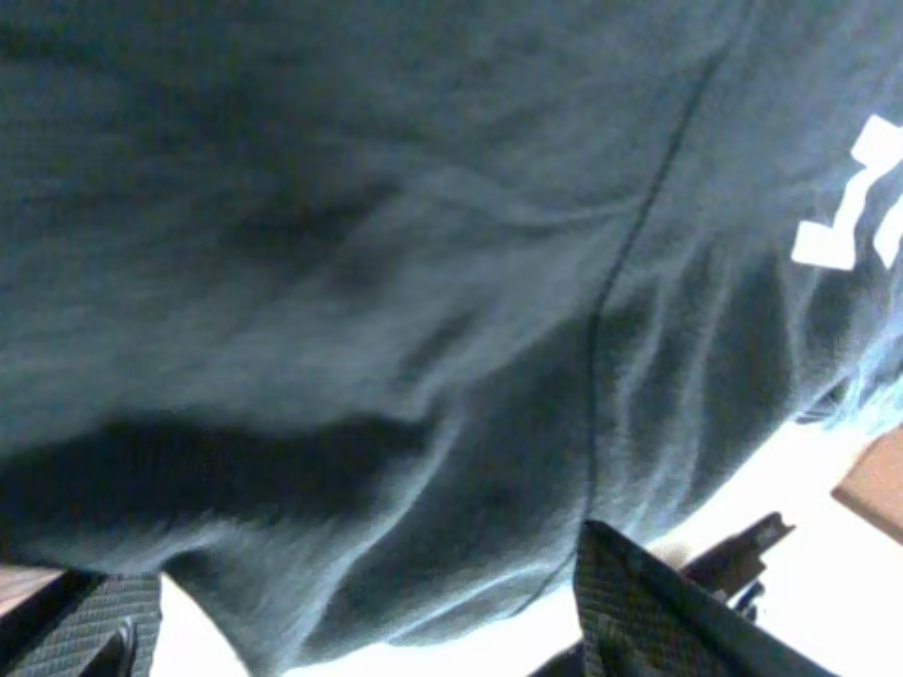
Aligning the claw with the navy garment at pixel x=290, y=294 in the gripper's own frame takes 1cm to the left and 4cm up.
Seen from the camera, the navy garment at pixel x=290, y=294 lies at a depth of 8cm.
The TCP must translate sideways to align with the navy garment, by 1cm to the left.
